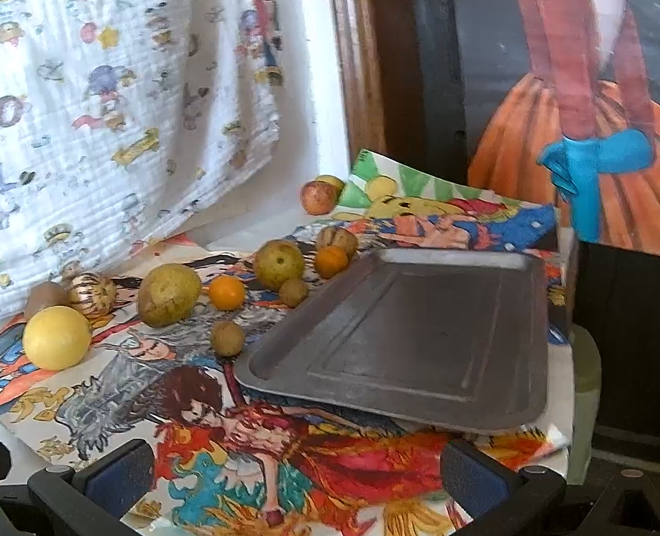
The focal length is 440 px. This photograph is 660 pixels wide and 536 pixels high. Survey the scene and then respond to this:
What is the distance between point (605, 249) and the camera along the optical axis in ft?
2.721

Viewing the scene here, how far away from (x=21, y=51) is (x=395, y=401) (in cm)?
48.4

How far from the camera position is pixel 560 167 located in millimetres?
830

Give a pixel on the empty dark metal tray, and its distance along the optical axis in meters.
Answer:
[411, 331], 0.348 meters

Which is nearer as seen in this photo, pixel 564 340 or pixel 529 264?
pixel 564 340

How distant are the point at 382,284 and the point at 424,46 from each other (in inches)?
27.61

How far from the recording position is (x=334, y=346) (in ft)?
1.100

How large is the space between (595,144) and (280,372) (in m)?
0.820

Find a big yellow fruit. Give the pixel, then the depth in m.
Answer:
(56, 337), 0.306 m

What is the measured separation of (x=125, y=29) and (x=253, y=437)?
1.593ft

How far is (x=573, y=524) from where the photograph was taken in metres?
0.068

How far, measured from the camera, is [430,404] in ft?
0.822

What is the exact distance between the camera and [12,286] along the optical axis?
0.373 meters

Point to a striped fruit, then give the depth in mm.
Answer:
(91, 294), 399 mm

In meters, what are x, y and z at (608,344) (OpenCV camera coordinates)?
(0.658, 0.152, 0.882)

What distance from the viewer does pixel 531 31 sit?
757 millimetres

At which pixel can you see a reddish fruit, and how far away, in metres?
(319, 196), 0.756 metres

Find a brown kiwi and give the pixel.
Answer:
(46, 297)

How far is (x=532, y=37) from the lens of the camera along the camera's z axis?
762 millimetres

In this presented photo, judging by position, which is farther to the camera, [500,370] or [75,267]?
[75,267]

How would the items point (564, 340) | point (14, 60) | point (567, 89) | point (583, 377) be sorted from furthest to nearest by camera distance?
1. point (567, 89)
2. point (583, 377)
3. point (14, 60)
4. point (564, 340)

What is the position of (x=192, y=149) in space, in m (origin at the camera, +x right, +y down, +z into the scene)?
(-0.187, -0.170, 0.583)
